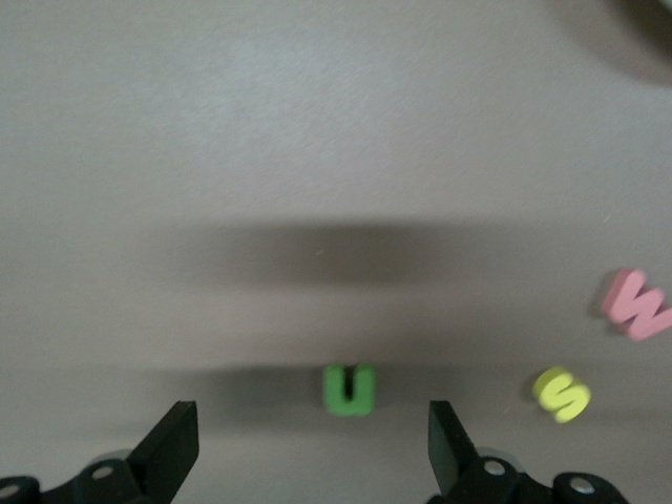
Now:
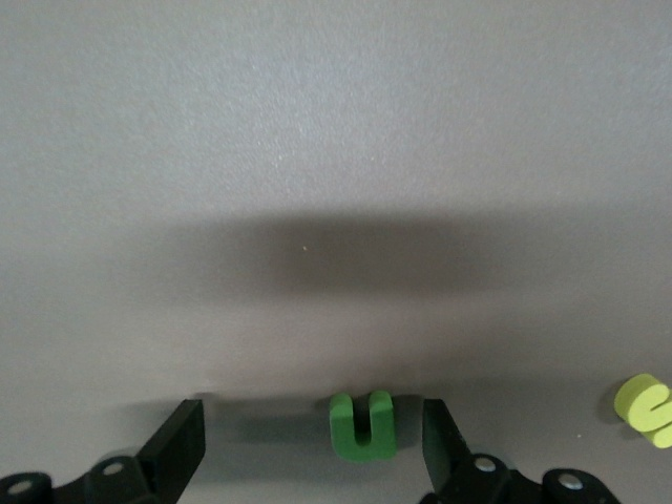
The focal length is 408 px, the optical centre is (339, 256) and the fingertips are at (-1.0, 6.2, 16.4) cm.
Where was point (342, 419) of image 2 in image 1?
[335, 382]
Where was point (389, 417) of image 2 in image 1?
[372, 383]
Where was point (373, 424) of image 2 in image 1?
[358, 388]
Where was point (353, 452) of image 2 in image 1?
[341, 407]
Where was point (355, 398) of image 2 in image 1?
[345, 367]
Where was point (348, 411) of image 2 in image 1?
[339, 377]
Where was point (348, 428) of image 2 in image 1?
[338, 390]
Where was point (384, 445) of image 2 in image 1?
[366, 404]
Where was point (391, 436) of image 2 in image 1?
[372, 397]
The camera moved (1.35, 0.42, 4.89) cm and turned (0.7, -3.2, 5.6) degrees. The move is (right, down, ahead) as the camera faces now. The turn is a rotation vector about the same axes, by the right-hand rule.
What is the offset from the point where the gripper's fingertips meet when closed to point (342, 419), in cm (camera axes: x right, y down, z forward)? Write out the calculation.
In image 1: (335, 382)
Lens distortion: small
With the camera's turn undone = (335, 382) rotated by (-0.7, 3.2, -5.6) degrees = (370, 386)
Shift in y = 386 - 419 = -33 px
Pixels from centre = 386 - 256 = 130 px
Depth = (focal length × move down - pixels from centre × move ahead) / shift = (408 × 0.42 - 130 × 4.89) / (-33) = (171.36 - 635.7) / (-33) = -464.34 / (-33) = 14.1 cm
Right of the camera = (x - centre x) × depth / focal length = (342 - 339) × 14.1 / 408 = 0.1 cm
Down from the camera = (y - centre y) × depth / focal length = (419 - 256) × 14.1 / 408 = 5.6 cm
From the fingertips = (right, down, depth) - fingertips = (0.1, 5.6, 14.1) - (-1.0, 6.2, 16.4) = (1.1, -0.6, -2.3) cm
Between the fingers? yes
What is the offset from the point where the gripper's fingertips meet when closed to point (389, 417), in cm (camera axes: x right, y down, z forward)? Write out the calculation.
In image 1: (372, 383)
Lens distortion: small
With the camera's turn undone = (372, 383) rotated by (-0.7, 3.2, -5.6) degrees = (408, 384)
Shift in y = 384 - 417 = -33 px
Pixels from centre = 384 - 256 = 128 px
Depth = (focal length × move down - pixels from centre × move ahead) / shift = (408 × 0.42 - 128 × 4.89) / (-33) = (171.36 - 625.92) / (-33) = -454.56 / (-33) = 13.8 cm
Right of the camera = (x - centre x) × depth / focal length = (389 - 339) × 13.8 / 408 = 1.7 cm
Down from the camera = (y - centre y) × depth / focal length = (417 - 256) × 13.8 / 408 = 5.4 cm
From the fingertips = (right, down, depth) - fingertips = (1.7, 5.4, 13.8) - (-1.0, 6.2, 16.4) = (2.7, -0.8, -2.6) cm
Between the fingers? maybe
